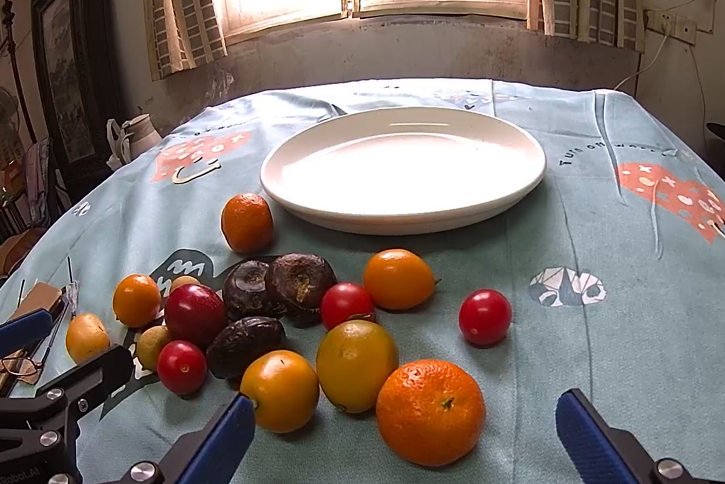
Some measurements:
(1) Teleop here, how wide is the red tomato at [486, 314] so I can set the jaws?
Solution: My estimate is 2.7 cm.
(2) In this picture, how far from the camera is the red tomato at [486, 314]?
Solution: Somewhere near 17.7 cm.
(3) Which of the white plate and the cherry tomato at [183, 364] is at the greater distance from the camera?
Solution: The white plate is farther.
